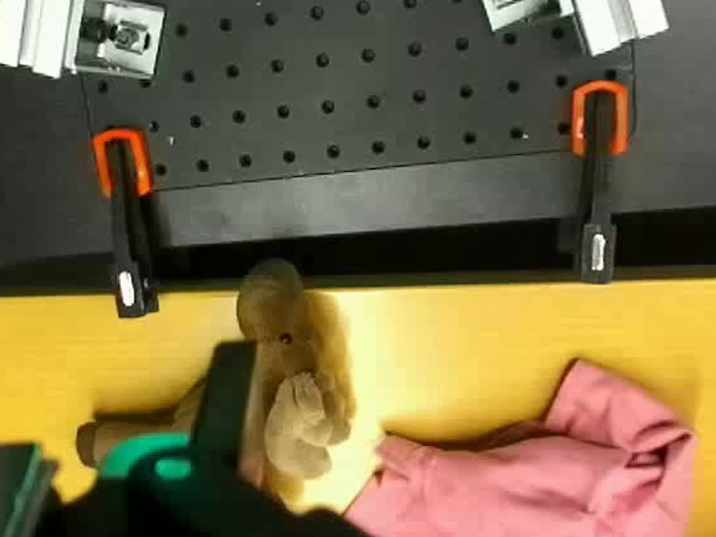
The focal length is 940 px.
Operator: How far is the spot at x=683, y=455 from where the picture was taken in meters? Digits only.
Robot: 0.523
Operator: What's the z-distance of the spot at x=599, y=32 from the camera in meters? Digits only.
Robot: 0.482
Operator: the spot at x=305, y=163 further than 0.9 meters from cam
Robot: No
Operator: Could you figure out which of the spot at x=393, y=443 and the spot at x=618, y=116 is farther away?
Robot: spot at x=393, y=443
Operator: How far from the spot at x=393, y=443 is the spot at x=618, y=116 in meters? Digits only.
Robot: 0.236
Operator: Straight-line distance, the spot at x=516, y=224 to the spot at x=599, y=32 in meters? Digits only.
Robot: 0.127
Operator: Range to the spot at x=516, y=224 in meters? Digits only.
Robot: 0.563
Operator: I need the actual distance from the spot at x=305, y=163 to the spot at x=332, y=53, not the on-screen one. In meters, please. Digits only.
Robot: 0.064
